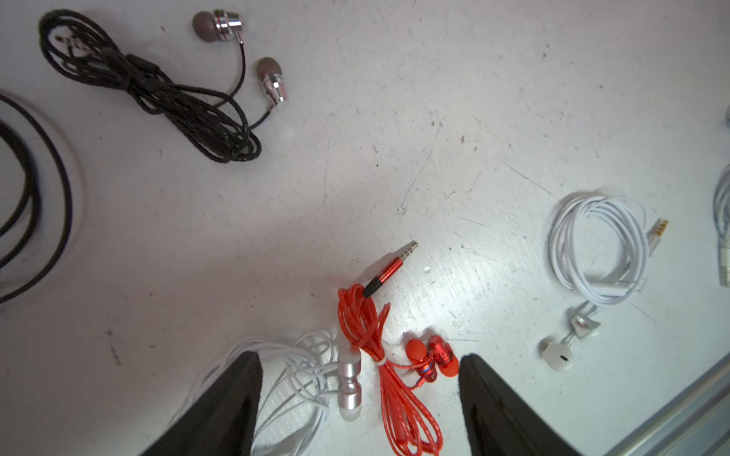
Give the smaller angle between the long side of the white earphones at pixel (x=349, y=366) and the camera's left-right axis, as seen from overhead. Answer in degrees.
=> 90
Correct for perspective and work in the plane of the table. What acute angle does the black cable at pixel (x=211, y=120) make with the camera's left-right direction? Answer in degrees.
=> 29
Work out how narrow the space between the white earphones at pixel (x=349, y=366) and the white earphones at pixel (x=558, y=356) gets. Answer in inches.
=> 4.5
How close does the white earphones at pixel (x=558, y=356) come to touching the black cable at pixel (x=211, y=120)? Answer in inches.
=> 7.7
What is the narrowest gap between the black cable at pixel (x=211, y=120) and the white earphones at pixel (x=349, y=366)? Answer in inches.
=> 3.8
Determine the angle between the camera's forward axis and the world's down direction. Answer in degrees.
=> 8
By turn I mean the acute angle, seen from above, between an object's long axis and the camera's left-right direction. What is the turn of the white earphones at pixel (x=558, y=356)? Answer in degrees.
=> 40
